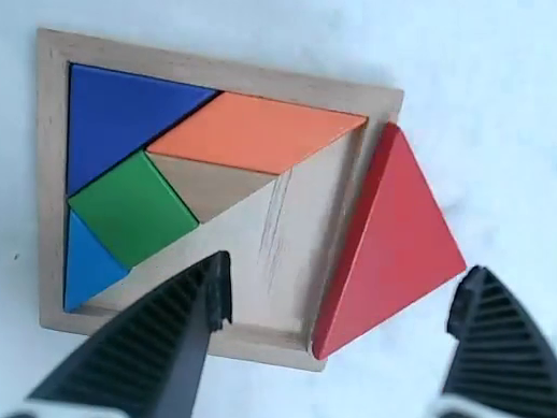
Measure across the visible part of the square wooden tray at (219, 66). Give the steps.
Actual size ≈ 12.1 cm
Edge pixels: (38, 176), (343, 229)
Size in pixels = sqrt((343 - 38)^2 + (229 - 176)^2) = 310 px
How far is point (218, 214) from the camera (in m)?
0.186
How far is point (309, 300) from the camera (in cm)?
20.9
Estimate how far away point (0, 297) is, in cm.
22.0
